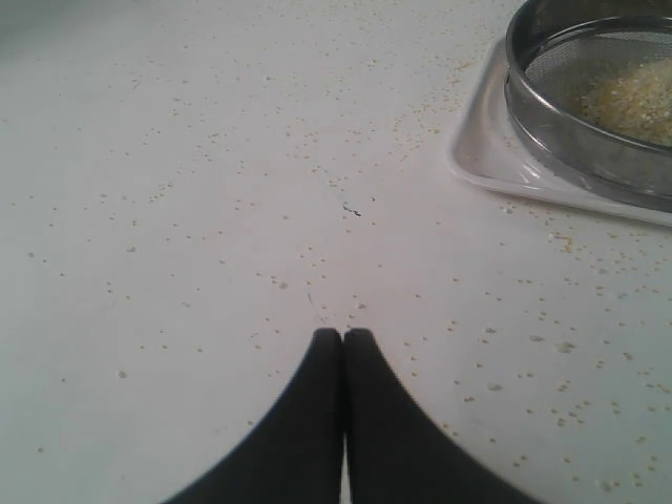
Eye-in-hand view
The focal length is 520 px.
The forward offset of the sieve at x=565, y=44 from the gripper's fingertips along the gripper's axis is 32.4 cm.
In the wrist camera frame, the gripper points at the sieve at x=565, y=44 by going up.
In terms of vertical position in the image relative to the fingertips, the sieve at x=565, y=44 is further up.
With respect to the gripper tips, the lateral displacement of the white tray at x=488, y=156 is 10.1 cm to the right.
